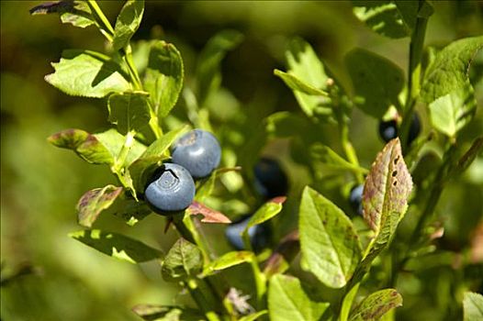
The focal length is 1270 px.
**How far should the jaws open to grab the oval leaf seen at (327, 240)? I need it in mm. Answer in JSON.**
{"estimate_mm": 9}

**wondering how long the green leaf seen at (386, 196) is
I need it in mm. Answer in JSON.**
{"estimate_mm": 20}

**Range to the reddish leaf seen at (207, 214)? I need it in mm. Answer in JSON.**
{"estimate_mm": 198}

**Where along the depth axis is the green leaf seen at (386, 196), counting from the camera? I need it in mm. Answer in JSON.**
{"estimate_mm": 196}

